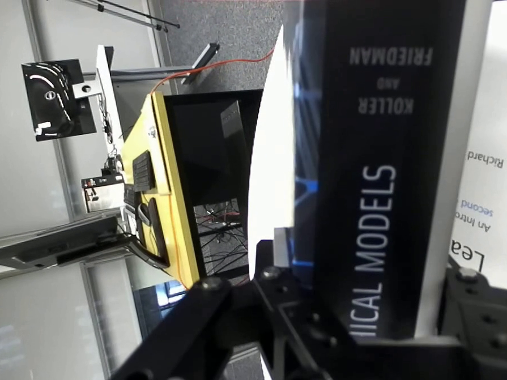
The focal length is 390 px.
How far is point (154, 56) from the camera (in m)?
3.59
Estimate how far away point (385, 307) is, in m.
0.12
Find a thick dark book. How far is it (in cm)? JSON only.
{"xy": [386, 54], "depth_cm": 9.5}
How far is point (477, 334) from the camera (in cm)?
8.9
